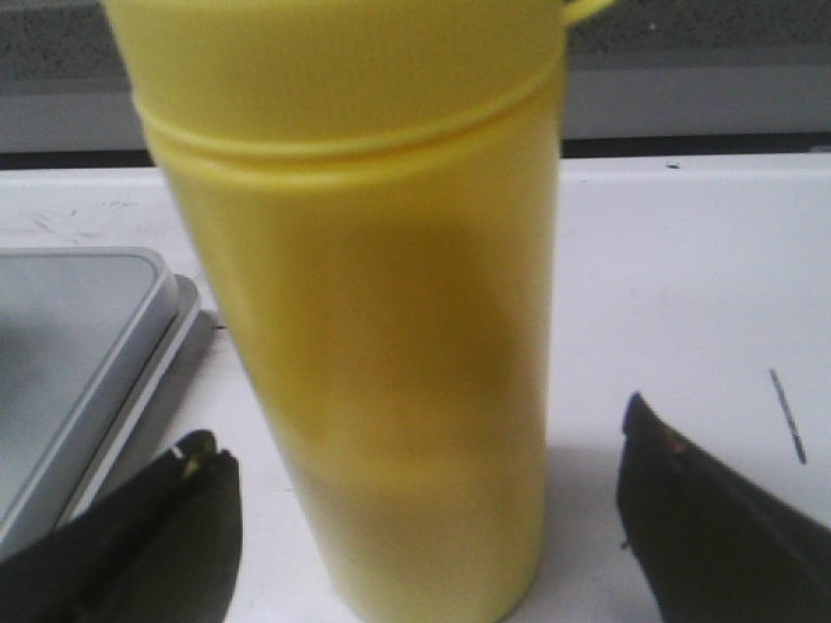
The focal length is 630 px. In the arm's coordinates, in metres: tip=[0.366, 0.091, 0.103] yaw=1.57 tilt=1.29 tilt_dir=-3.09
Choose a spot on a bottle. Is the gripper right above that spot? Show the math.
Bottle: at (391, 326)
Where the gripper would land: (424, 470)
Gap right in the image ~ 0.002 m
Gap up in the image ~ -0.001 m
Image right, in the arm's axes = (cos(yaw), sin(yaw)) = (cos(1.57), sin(1.57)) = (0.001, 1.000)
Image up, in the arm's axes = (-sin(yaw), cos(yaw)) = (-1.000, 0.001)
Move = gap right * image right + gap up * image up = 0.002 * (0.001, 1.000) + (-0.001) * (-1.000, 0.001) = (0.001, 0.002) m
New position = tip + move = (0.366, 0.091) + (0.001, 0.002) = (0.367, 0.093) m
Length of the move = sqrt(0.001**2 + 0.002**2) = 0.002 m
Lined up (within 0.02 m)? 0.002 < 0.02, so yes
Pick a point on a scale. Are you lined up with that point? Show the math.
Scale: at (78, 352)
Where the gripper would land: (424, 470)
Gap right in the image ~ -0.118 m
Gap up in the image ~ 0.086 m
Image right, in the arm's axes = (cos(yaw), sin(yaw)) = (cos(1.57), sin(1.57)) = (0.001, 1.000)
Image up, in the arm's axes = (-sin(yaw), cos(yaw)) = (-1.000, 0.001)
Move = gap right * image right + gap up * image up = -0.118 * (0.001, 1.000) + 0.086 * (-1.000, 0.001) = (-0.086, -0.118) m
New position = tip + move = (0.366, 0.091) + (-0.086, -0.118) = (0.280, -0.027) m
Length of the move = sqrt((-0.086)**2 + (-0.118)**2) = 0.146 m
Lined up (within 0.02 m)? 0.146 >= 0.02, so no
